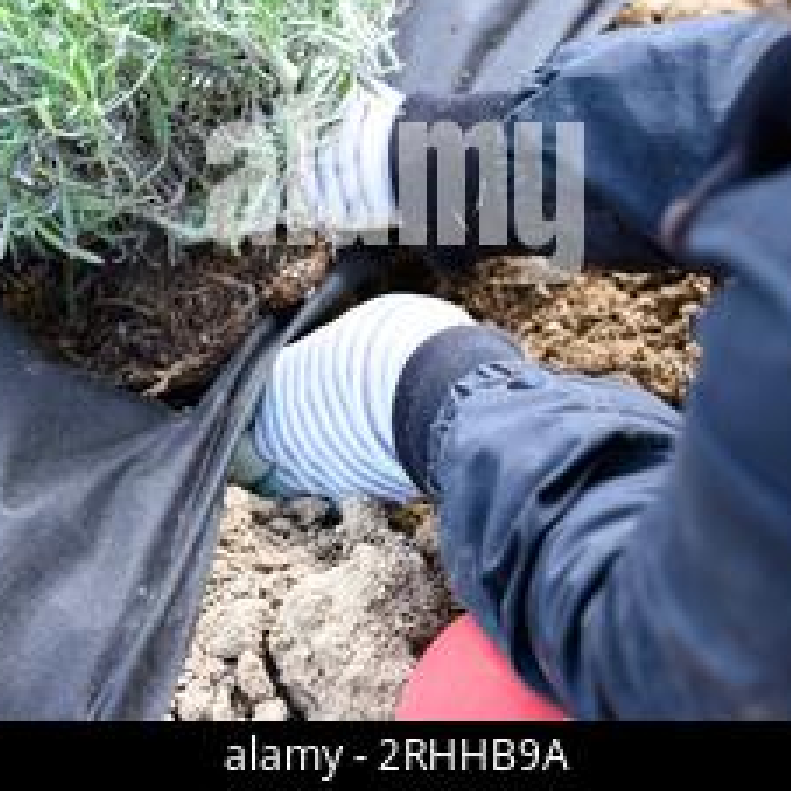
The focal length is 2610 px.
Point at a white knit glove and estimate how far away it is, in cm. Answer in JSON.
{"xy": [348, 400], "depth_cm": 118.9}
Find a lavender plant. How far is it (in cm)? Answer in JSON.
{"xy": [141, 19], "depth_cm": 114.2}
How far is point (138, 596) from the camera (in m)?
1.164
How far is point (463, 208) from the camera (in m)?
1.246
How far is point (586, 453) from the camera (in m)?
1.057
